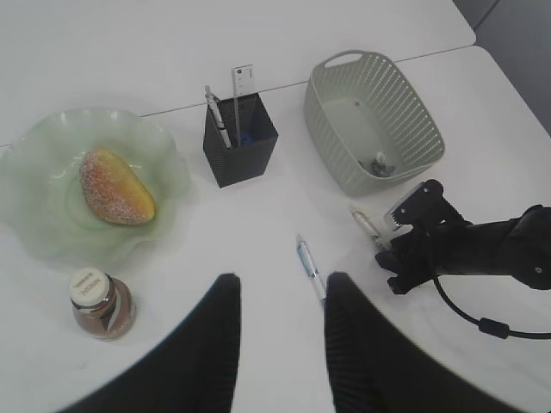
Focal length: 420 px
> Taking depth into account, what's the distance between the bread at (115, 194) and the pen at (312, 273)?
[A] 15.5 cm
[B] 27.8 cm
B
> Quick question, how long is the bread at (115, 194)?
[A] 10.9 cm
[B] 5.5 cm
A
> For the basket at (364, 111) and the bread at (115, 194), whose distance to the camera is larger?
[A] the bread
[B] the basket
B
> For this image, determine the depth of the pen at (312, 273).
[A] 103.6 cm
[B] 58.6 cm
[C] 183.4 cm
[D] 33.1 cm
B
> How far should the jaws open to grab the bread at (115, 194)?
[A] 6.7 cm
[B] 4.1 cm
[C] 2.5 cm
A
